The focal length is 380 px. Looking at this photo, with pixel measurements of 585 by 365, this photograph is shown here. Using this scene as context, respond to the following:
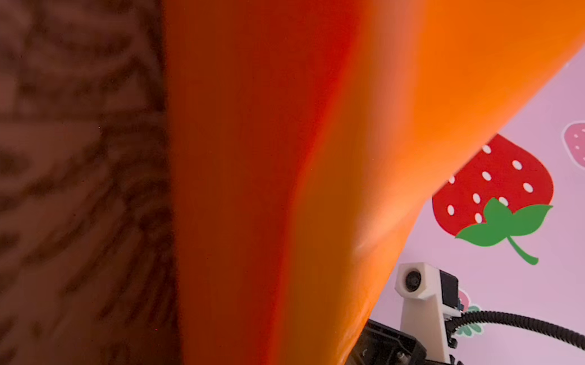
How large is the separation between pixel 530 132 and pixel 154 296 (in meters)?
0.746

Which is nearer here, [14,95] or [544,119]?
[14,95]

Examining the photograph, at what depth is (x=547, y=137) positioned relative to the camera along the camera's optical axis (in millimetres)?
686

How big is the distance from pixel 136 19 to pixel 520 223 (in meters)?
0.753

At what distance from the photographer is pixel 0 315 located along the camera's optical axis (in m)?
0.037

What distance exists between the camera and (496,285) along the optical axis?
2.302ft

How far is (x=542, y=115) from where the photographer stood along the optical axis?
0.687 m

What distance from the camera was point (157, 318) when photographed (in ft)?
0.227

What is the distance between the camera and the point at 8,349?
0.126ft

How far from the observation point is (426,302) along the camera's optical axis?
0.379 metres

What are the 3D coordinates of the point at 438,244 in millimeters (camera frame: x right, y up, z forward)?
(244, -100, 724)

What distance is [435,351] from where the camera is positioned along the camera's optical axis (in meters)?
0.357

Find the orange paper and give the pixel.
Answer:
(278, 110)

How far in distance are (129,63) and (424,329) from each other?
0.375 m

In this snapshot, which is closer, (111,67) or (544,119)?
(111,67)

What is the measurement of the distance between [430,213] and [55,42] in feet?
2.429

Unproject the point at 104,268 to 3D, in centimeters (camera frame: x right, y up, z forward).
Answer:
(-2.8, -1.2, 5.1)
